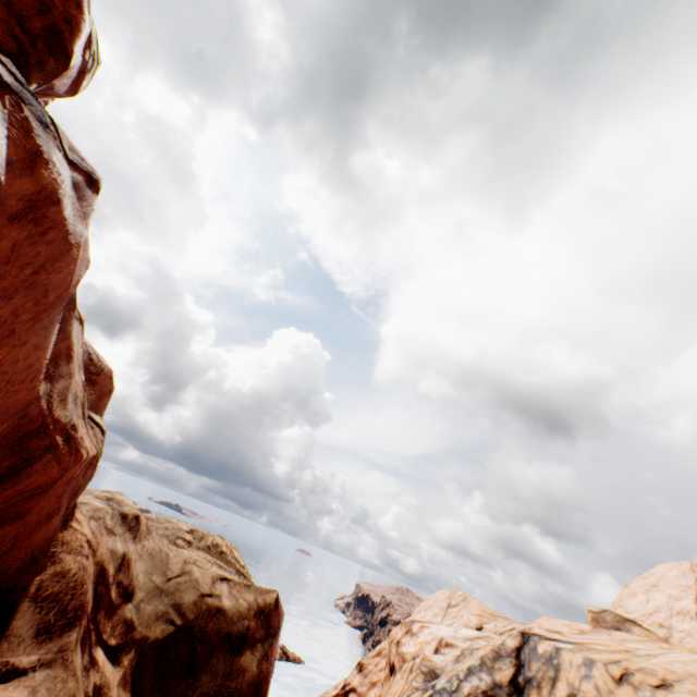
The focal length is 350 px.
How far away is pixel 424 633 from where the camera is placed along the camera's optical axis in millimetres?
28969

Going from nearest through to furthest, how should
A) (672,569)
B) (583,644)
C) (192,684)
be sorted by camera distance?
(192,684), (583,644), (672,569)

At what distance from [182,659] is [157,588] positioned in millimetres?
1885

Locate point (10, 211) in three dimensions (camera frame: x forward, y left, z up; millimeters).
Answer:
(3076, 2985, 1206)

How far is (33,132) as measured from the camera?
3441 millimetres

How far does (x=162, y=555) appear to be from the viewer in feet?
33.8

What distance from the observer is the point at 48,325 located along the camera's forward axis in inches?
181

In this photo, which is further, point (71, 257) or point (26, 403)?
point (26, 403)

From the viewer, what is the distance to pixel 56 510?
5.91 metres

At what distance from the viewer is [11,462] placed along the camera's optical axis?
456 centimetres

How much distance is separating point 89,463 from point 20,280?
528 centimetres

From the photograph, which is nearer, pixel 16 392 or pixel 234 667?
pixel 16 392

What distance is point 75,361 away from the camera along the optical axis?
6.54 metres

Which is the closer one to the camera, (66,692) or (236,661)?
(66,692)

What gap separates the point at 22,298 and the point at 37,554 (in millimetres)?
4588

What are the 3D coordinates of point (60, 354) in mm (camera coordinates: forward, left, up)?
(5781, 4779, -99)

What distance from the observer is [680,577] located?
120 feet

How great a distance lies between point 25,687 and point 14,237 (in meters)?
5.14

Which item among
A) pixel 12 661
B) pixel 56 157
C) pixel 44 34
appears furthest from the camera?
pixel 12 661

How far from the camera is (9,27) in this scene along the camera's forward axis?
373cm

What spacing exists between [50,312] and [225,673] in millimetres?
8682

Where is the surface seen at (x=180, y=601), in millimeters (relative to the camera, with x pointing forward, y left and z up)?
(8773, 4236, -6374)

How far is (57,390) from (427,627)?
3460 cm
